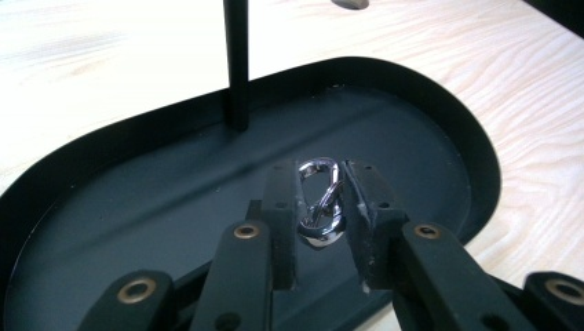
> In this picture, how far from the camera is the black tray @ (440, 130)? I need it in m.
around 0.244 m
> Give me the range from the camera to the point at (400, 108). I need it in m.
around 0.252 m
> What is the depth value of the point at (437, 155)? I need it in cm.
around 23.0 cm
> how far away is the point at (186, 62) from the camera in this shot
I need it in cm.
around 24.7 cm
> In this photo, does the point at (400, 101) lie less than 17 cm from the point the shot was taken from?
no
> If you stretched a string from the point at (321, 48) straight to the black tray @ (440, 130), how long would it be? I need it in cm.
around 13.0 cm
